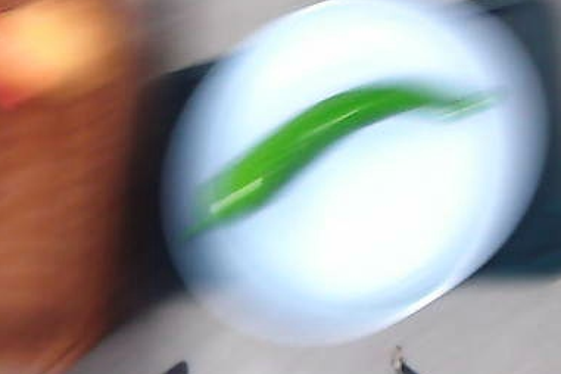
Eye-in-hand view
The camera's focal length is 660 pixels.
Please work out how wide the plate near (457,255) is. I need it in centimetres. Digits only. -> 23.9
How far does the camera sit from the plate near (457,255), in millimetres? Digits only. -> 341
